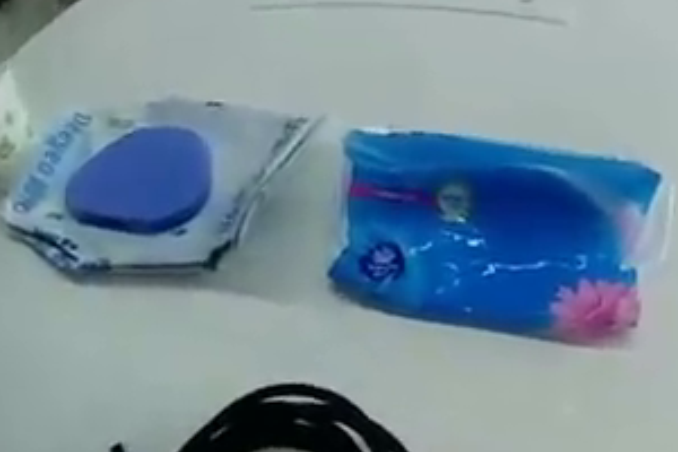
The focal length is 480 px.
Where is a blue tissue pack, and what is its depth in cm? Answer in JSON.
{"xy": [509, 238], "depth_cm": 19.3}
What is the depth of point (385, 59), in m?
0.31
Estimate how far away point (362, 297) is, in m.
0.20
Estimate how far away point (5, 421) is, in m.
0.18
